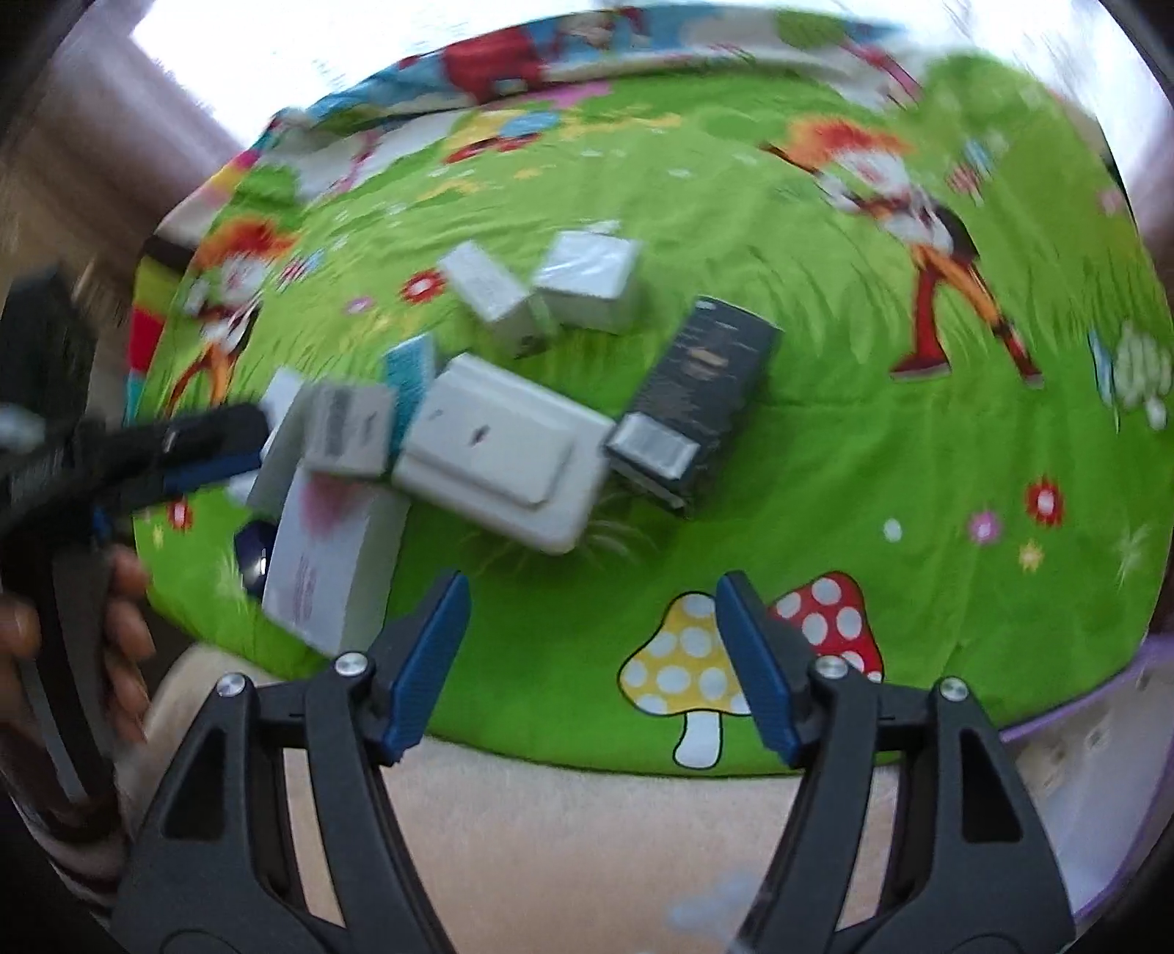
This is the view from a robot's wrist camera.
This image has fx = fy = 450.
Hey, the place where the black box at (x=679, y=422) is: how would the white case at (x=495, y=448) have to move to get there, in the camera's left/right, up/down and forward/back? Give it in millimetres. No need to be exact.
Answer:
71 millimetres right / 9 millimetres up / 15 millimetres back
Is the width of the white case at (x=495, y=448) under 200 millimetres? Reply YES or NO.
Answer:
YES
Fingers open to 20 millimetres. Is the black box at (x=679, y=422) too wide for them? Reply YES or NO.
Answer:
YES
